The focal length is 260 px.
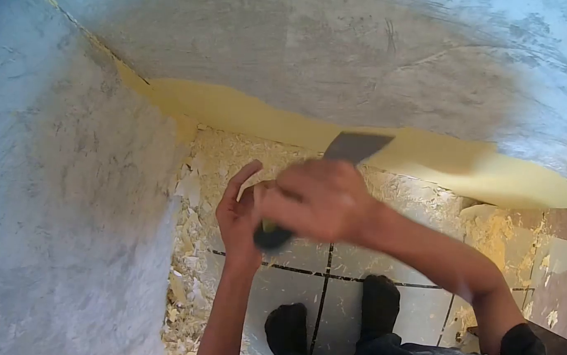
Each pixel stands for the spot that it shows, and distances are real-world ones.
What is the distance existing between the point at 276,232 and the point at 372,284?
0.430 metres

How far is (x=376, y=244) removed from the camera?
247 mm

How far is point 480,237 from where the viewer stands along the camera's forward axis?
518 mm

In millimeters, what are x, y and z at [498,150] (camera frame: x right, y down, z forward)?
(257, -41, 225)

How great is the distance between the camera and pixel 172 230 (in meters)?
0.539

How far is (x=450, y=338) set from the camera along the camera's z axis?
49.0 cm

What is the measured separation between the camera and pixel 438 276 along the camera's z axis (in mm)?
258

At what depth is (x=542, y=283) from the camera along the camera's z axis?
47.2 cm

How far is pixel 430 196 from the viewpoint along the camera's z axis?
533 mm

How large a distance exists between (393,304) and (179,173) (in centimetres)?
57.2

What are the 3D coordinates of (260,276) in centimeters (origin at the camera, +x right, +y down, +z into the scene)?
(-5.8, 22.4, 55.3)

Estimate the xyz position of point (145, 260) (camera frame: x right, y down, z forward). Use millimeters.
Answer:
(-274, 150, 424)

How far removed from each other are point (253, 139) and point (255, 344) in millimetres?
495

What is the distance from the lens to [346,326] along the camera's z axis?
517 mm

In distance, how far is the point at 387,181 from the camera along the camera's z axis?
1.795 ft
